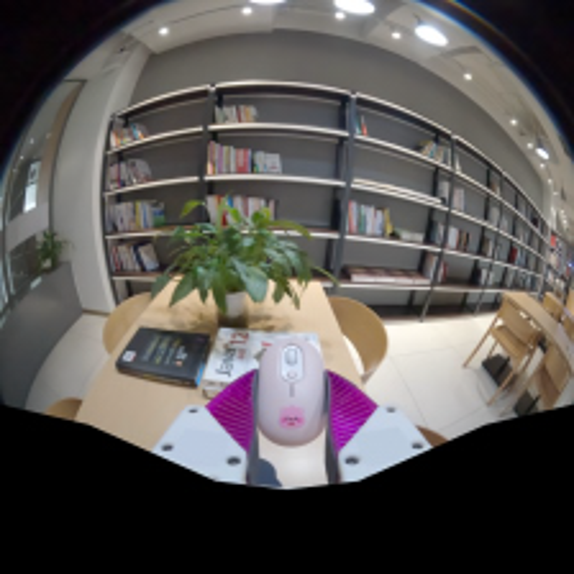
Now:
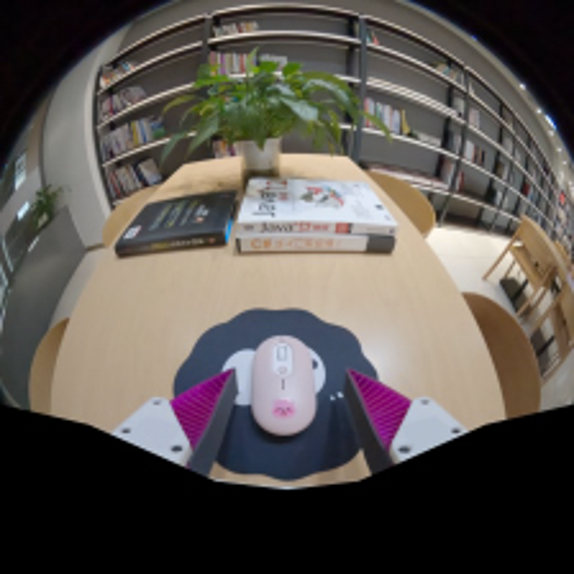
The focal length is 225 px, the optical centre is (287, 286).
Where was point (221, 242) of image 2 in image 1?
[194, 385]
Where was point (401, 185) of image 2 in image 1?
[360, 313]
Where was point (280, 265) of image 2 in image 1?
hidden
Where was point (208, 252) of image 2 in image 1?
[185, 391]
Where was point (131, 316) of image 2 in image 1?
[131, 424]
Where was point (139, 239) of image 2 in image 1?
[134, 365]
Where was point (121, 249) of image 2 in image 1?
[120, 367]
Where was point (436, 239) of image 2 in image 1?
[415, 337]
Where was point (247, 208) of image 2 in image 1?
[212, 364]
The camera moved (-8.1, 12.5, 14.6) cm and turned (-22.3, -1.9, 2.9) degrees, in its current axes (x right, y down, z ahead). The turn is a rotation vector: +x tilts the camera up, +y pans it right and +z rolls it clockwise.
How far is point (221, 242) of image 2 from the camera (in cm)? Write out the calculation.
Match in image 1: (194, 385)
Lens distortion: too large to triangulate
Depth by eye ≈ 36.5 cm
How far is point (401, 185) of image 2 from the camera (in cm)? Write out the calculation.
Match in image 1: (360, 313)
Lens distortion: too large to triangulate
Depth by eye ≈ 69.1 cm
